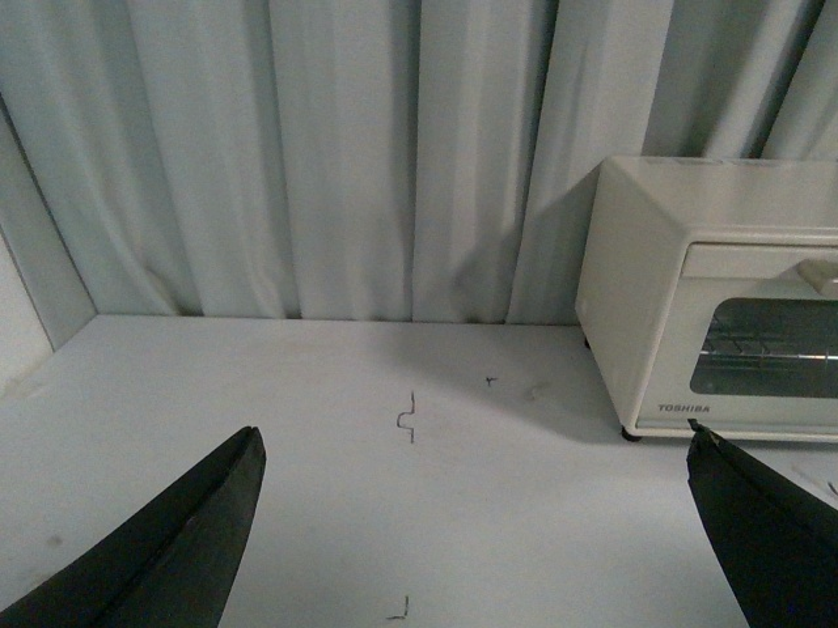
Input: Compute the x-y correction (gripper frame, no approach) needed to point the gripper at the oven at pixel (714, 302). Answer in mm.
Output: right 197 mm; down 99 mm
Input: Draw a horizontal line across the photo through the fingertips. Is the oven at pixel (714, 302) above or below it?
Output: above
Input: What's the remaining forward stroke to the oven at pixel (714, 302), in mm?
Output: 240 mm
